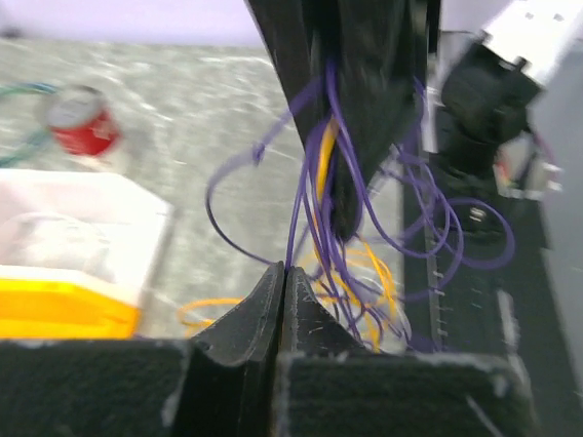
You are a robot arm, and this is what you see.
**Question:** Tell me the distance from the viewpoint to the spot at (295, 146).
(A) 18.2 centimeters
(B) 31.0 centimeters
(C) 90.1 centimeters
(D) 52.8 centimeters
**Answer:** (D) 52.8 centimeters

**Question:** Tell me the distance from the viewpoint to the spot at (328, 227).
(A) 76.3 centimeters
(B) 36.6 centimeters
(C) 17.6 centimeters
(D) 8.4 centimeters
**Answer:** (C) 17.6 centimeters

**Question:** Tell me the distance from the viewpoint to the spot at (178, 84).
(A) 61.8 centimeters
(B) 111.4 centimeters
**Answer:** (A) 61.8 centimeters

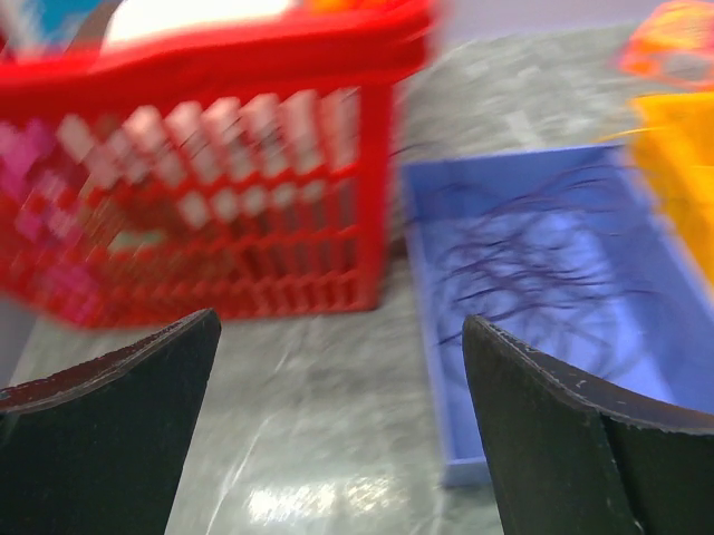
**Question:** Tell me the distance from the viewpoint to the spot at (131, 502).
(A) 9.3 centimeters
(B) 60.0 centimeters
(C) 32.3 centimeters
(D) 17.4 centimeters
**Answer:** (A) 9.3 centimeters

**Question:** Tell me the distance from the viewpoint to the spot at (406, 212).
(A) 66.0 centimeters
(B) 32.0 centimeters
**Answer:** (B) 32.0 centimeters

**Question:** Tell me the distance from the viewpoint to the spot at (576, 44).
(A) 83.4 centimeters
(B) 124.6 centimeters
(C) 55.8 centimeters
(D) 37.4 centimeters
**Answer:** (C) 55.8 centimeters

